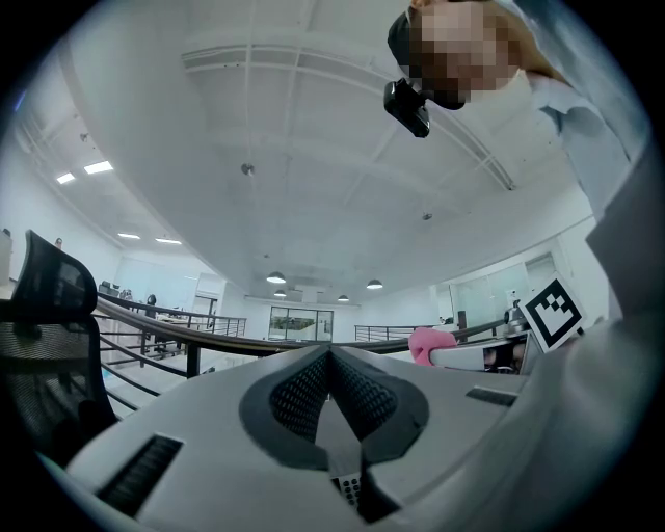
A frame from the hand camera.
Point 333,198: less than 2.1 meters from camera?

no

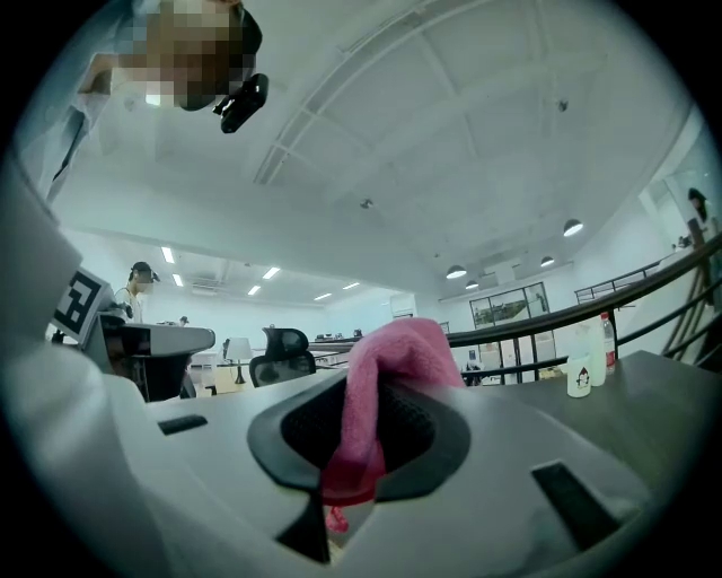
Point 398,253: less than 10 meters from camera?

yes

